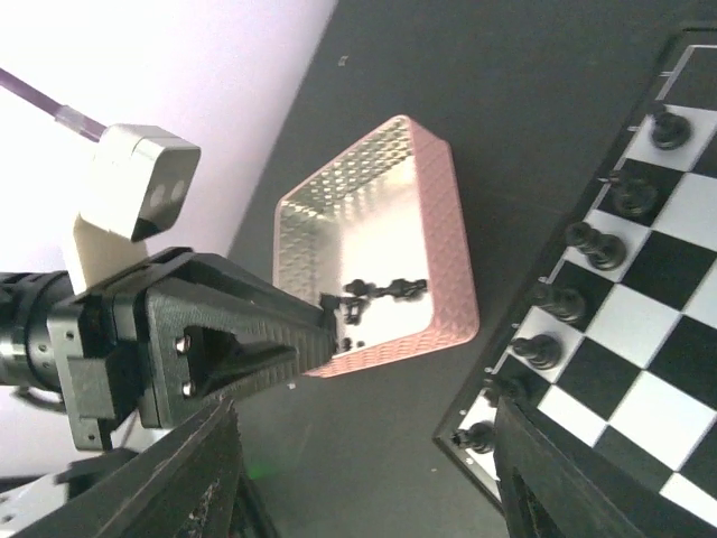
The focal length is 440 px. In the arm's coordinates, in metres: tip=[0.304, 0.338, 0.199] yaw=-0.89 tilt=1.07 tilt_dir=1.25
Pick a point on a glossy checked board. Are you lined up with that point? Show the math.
Glossy checked board: at (629, 386)
Where the gripper would land if lowered vertically: (620, 434)
Error right in the picture ≈ 0.008 m
Error up in the picture ≈ 0.022 m
Picture right, in the arm's axes = (cos(yaw), sin(yaw)) = (cos(-0.89), sin(-0.89)) = (0.629, -0.777)
Picture up, in the arm's axes = (-sin(yaw), cos(yaw)) = (0.777, 0.629)
Move = error right · picture right + error up · picture up = 0.008 · (0.629, -0.777) + 0.022 · (0.777, 0.629) = (0.022, 0.008) m
New position = tip + move = (0.304, 0.338) + (0.022, 0.008) = (0.326, 0.346) m
Distance to move = √(0.022² + 0.008²) = 0.023 m
Lined up (within 0.02 m)? 0.023 ≥ 0.02, so no
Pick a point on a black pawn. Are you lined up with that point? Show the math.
Black pawn: at (603, 249)
Where the gripper would land if lowered vertically: (620, 434)
Error right in the picture ≈ 0.015 m, ignoring height (the point only appears left of the landing spot because of the viewpoint)
Error up in the picture ≈ 0.085 m
Picture right, in the arm's axes = (cos(yaw), sin(yaw)) = (cos(-0.89), sin(-0.89)) = (0.629, -0.777)
Picture up, in the arm's axes = (-sin(yaw), cos(yaw)) = (0.777, 0.629)
Move = error right · picture right + error up · picture up = 0.015 · (0.629, -0.777) + 0.085 · (0.777, 0.629) = (0.075, 0.042) m
New position = tip + move = (0.304, 0.338) + (0.075, 0.042) = (0.379, 0.380) m
Distance to move = √(0.075² + 0.042²) = 0.086 m
Lined up (within 0.02 m)? 0.086 ≥ 0.02, so no
